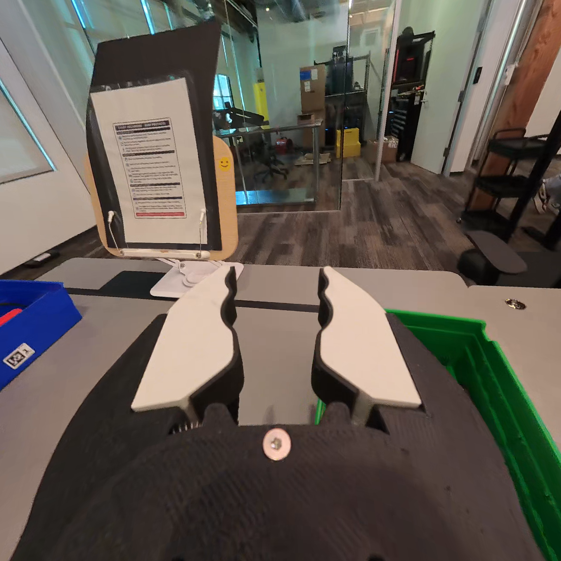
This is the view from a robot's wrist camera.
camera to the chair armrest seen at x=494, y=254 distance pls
It's roughly 0.760 m from the lens.

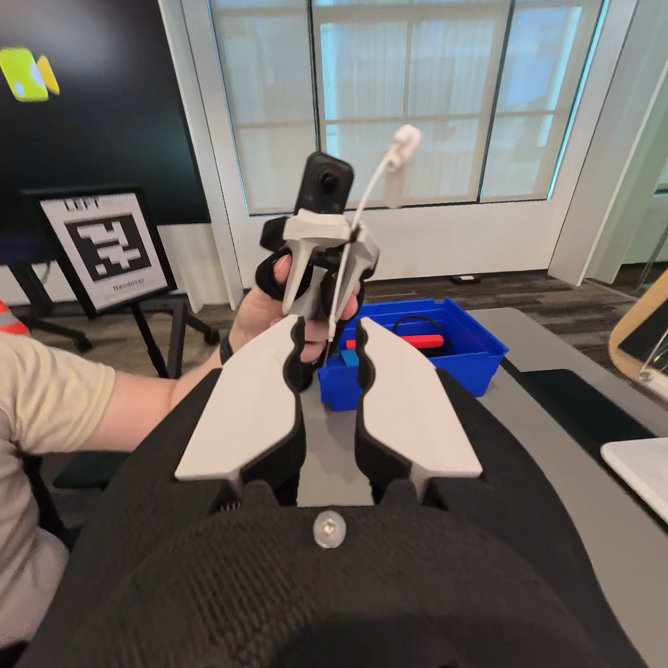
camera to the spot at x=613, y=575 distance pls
It's roughly 0.271 m from the lens.

